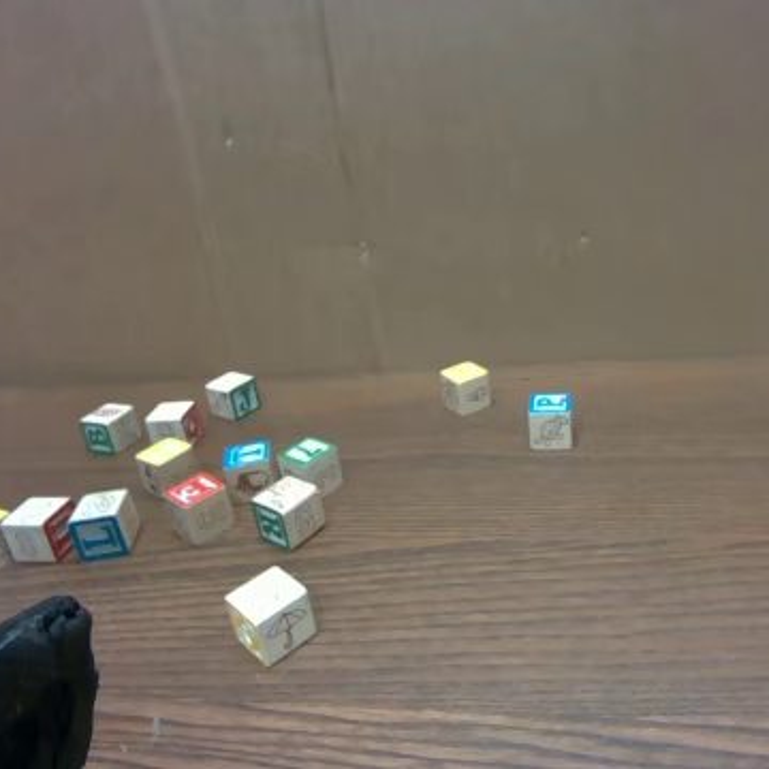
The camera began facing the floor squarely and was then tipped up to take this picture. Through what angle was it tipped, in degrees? 66°
